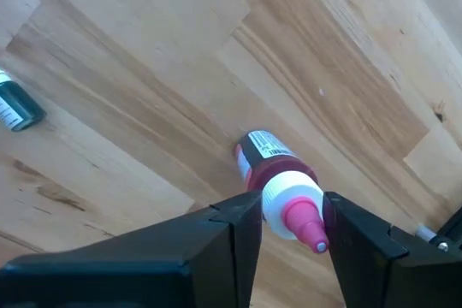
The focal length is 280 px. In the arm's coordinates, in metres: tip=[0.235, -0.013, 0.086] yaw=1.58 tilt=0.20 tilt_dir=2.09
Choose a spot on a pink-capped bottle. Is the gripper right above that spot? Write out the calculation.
Pink-capped bottle: pixel (277, 185)
Spot straight below the gripper: (296, 200)
Error right in the image ≈ -0.006 m
Error up in the image ≈ 0.004 m
Image right, in the arm's axes = (cos(yaw), sin(yaw)) = (cos(1.58), sin(1.58)) = (-0.009, 1.000)
Image up, in the arm's axes = (-sin(yaw), cos(yaw)) = (-1.000, -0.009)
Move = error right * image right + error up * image up = -0.006 * (-0.009, 1.000) + 0.004 * (-1.000, -0.009) = (-0.004, -0.006) m
Goal = tip + move = (0.235, -0.013) + (-0.004, -0.006) = (0.231, -0.019) m
Distance to move = sqrt((-0.004)^2 + (-0.006)^2) = 0.007 m
Lined up (within 0.02 m)? 0.007 < 0.02, so yes
